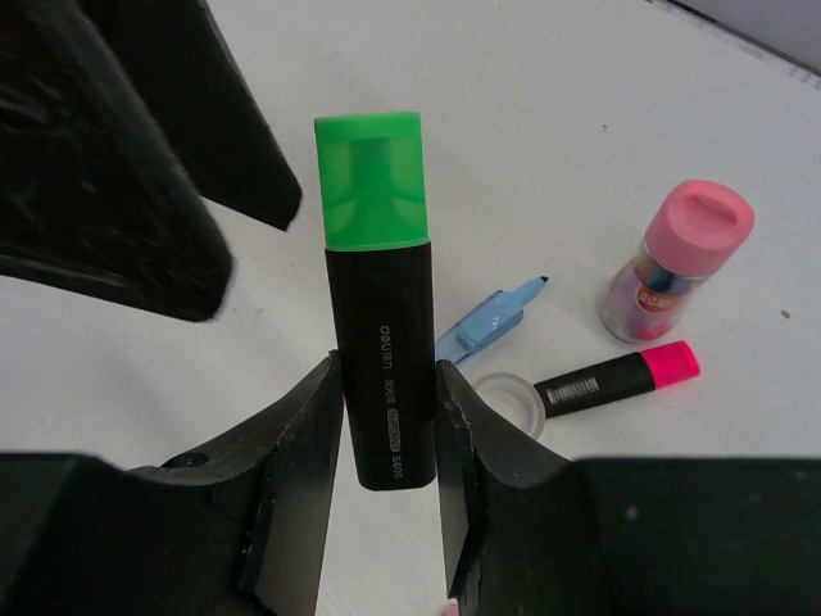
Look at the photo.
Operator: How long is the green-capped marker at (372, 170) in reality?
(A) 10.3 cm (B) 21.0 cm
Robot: (A) 10.3 cm
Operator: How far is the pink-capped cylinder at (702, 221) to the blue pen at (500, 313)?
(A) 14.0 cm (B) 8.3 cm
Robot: (A) 14.0 cm
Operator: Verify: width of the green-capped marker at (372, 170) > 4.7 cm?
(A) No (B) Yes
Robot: (A) No
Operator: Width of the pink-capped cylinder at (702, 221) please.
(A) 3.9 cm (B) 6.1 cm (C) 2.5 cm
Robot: (A) 3.9 cm
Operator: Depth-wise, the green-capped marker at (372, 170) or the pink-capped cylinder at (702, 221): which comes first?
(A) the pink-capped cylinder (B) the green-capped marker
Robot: (B) the green-capped marker
